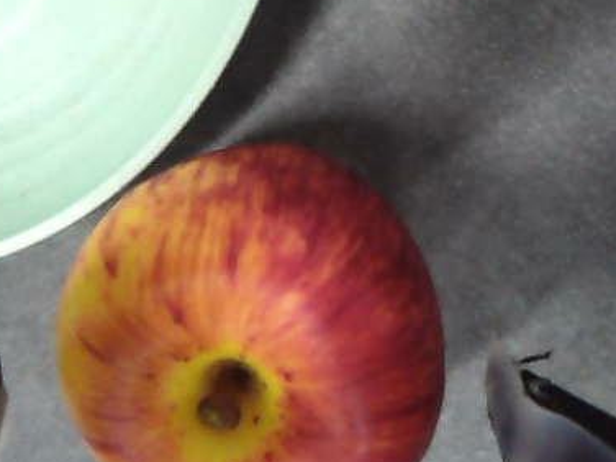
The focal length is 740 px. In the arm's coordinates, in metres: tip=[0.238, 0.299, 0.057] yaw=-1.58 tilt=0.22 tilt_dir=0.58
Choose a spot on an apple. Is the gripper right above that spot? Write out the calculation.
Apple: pixel (251, 341)
Spot straight below the gripper: (251, 376)
Offset right in the picture ≈ 0.002 m
Offset up in the picture ≈ 0.013 m
Picture right, in the arm's axes = (cos(yaw), sin(yaw)) = (cos(-1.58), sin(-1.58)) = (-0.009, -1.000)
Picture up, in the arm's axes = (-sin(yaw), cos(yaw)) = (1.000, -0.009)
Move = offset right * picture right + offset up * picture up = 0.002 * (-0.009, -1.000) + 0.013 * (1.000, -0.009) = (0.013, -0.002) m
Target = tip + move = (0.238, 0.299) + (0.013, -0.002) = (0.251, 0.297) m
Length of the move = sqrt(0.013^2 + (-0.002)^2) = 0.013 m
Lined up (within 0.02 m)? 0.013 < 0.02, so yes
